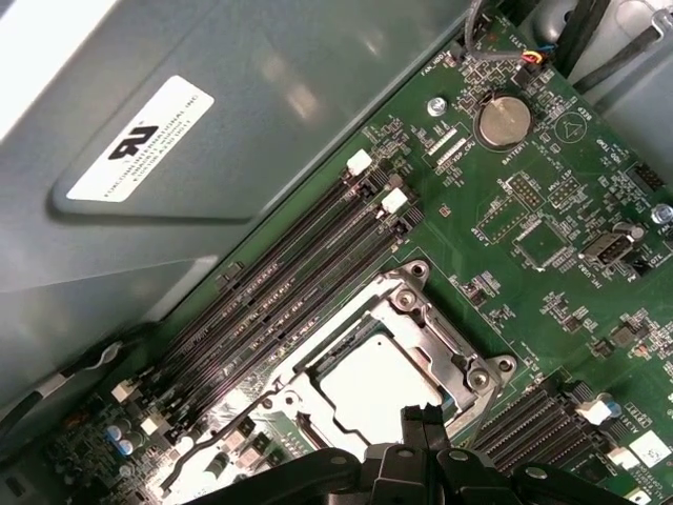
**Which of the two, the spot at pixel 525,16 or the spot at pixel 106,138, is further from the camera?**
The spot at pixel 525,16.

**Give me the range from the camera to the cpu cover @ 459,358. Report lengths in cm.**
17.7 centimeters.

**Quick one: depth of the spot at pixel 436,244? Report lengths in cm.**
17.8 centimeters.

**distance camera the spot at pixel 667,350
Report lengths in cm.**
16.8 centimeters.

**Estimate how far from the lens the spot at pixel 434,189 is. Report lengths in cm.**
17.6 centimeters.

